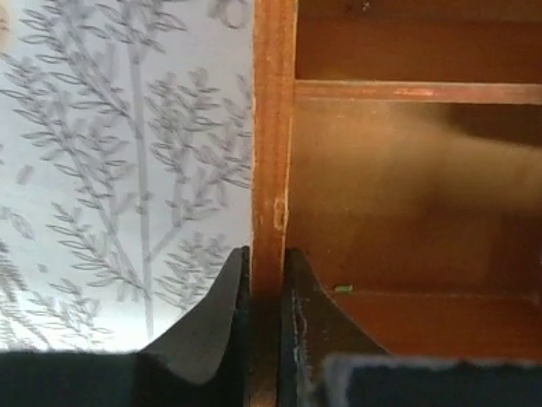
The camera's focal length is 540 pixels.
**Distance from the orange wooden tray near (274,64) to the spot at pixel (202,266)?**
9.3 cm

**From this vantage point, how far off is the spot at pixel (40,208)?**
15.9 cm from the camera.

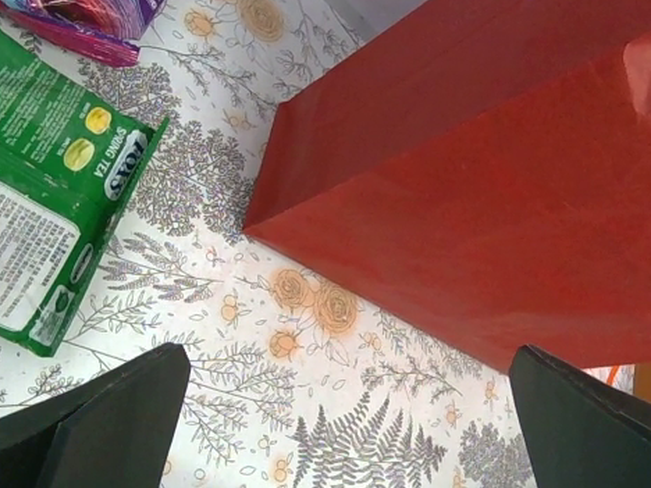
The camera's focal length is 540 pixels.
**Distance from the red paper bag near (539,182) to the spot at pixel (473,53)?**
6.5 cm

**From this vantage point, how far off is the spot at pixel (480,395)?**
48.2 cm from the camera.

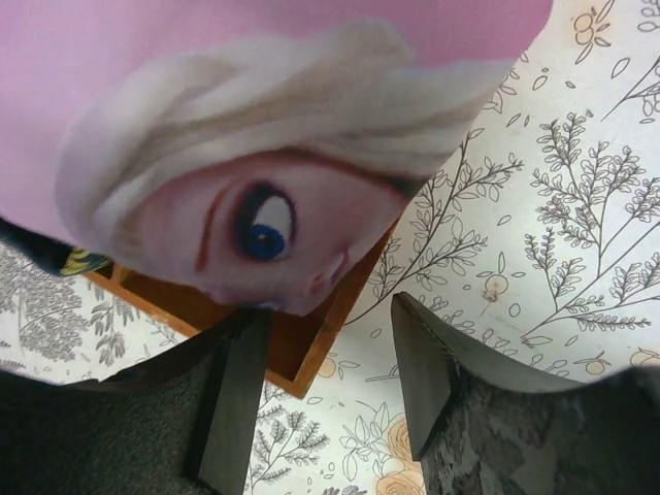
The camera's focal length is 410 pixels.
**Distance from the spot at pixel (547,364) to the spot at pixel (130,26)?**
18.8 cm

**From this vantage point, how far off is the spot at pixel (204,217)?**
9.5 cm from the camera.

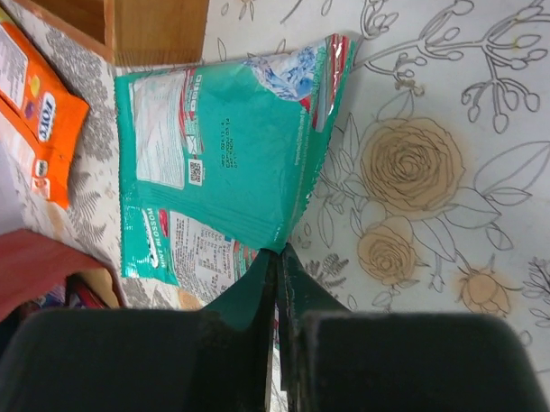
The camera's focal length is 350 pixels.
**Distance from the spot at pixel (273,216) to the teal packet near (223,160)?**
3.6 cm

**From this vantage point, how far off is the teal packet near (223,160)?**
15.3 cm from the camera.

